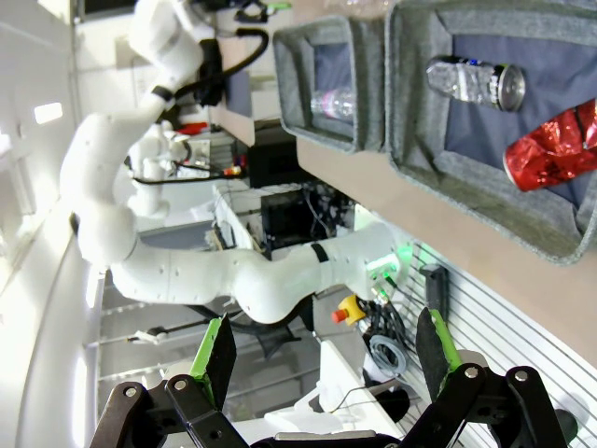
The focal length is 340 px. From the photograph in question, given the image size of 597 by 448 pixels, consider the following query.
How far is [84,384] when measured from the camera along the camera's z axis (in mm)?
2576

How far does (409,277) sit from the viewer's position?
776mm

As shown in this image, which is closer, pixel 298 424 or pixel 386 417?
pixel 386 417

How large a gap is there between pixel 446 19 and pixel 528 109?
0.156m

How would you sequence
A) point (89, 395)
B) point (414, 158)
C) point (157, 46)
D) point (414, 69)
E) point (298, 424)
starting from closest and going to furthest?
1. point (414, 69)
2. point (414, 158)
3. point (157, 46)
4. point (298, 424)
5. point (89, 395)

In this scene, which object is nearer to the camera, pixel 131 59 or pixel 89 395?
pixel 89 395

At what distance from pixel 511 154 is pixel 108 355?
392.9 cm

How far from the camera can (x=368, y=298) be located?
0.844 meters

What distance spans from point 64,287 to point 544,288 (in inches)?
148.59

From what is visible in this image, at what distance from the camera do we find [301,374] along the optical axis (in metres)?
3.116

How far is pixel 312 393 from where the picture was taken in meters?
1.158

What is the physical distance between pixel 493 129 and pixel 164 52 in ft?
1.896

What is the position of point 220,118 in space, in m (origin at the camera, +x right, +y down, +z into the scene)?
(-0.519, -0.758, 2.171)

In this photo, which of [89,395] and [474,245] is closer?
[474,245]

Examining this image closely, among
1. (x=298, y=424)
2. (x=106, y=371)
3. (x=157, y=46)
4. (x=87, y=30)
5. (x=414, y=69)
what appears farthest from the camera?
(x=87, y=30)

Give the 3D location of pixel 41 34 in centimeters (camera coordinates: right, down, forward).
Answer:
(-310.7, -238.9, 275.2)

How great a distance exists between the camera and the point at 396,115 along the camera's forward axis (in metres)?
0.404

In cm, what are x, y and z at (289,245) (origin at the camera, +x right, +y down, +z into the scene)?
(-7.9, 12.2, 313.9)

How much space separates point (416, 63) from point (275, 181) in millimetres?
1553

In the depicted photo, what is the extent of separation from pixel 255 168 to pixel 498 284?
1.547 meters

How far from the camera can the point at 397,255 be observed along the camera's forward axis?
0.786 meters

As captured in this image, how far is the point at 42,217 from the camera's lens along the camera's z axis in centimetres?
273.4

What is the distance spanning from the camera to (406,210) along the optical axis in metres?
0.536
